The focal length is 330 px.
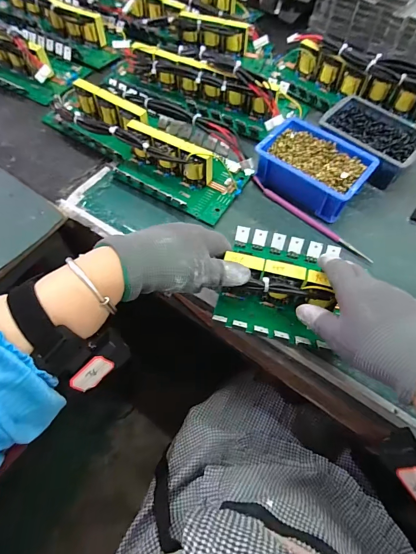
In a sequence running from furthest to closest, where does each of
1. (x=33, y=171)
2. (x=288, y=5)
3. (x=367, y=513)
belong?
(x=288, y=5) → (x=33, y=171) → (x=367, y=513)

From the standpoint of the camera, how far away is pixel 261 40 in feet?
2.151

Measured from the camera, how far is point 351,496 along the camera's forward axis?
44.6cm

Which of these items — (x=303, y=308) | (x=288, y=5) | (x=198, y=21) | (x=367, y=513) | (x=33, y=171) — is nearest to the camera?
(x=303, y=308)

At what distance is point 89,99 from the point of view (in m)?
0.529

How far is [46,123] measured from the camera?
55.6cm

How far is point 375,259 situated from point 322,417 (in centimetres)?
24.5

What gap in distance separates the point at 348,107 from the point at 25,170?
507mm

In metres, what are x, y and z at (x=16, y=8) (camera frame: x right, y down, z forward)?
(-0.419, -0.586, 0.726)

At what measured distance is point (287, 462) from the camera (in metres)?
0.455

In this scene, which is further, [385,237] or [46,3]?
[46,3]

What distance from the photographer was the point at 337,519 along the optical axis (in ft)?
1.314

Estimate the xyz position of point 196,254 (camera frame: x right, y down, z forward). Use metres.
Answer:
(-0.011, -0.021, 0.302)

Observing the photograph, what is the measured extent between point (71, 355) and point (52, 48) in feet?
2.138

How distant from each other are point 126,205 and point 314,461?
17.71 inches

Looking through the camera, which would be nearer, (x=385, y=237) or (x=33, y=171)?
(x=385, y=237)

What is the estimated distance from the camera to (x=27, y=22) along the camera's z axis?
26.40 inches

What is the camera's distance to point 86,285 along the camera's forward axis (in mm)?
256

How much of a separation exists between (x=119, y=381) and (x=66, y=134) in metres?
0.767

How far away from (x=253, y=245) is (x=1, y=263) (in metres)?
0.331

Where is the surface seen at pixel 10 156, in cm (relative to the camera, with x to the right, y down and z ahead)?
(-31.2, -19.1, 52.6)

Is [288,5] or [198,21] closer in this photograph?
[198,21]

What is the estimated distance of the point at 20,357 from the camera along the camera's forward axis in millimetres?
237
